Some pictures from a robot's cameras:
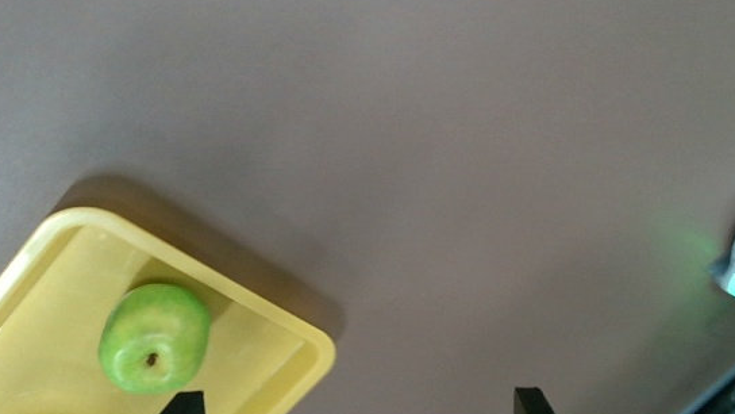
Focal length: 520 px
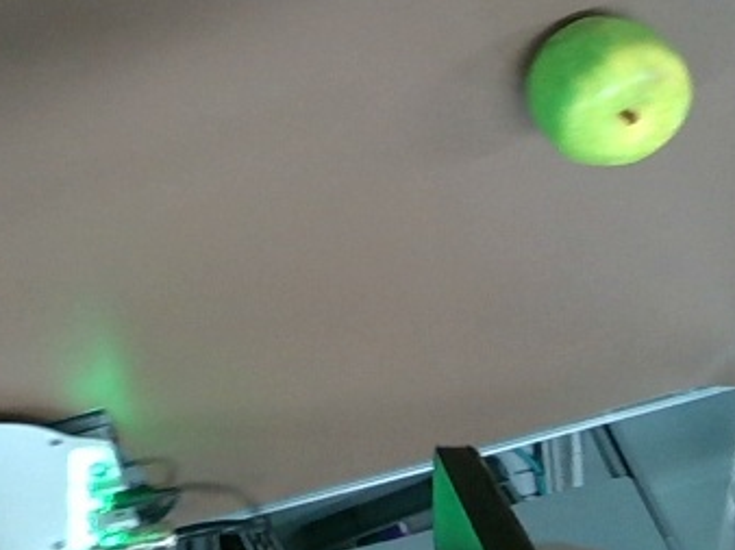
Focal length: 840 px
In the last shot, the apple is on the right.
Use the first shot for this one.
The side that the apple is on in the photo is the left.
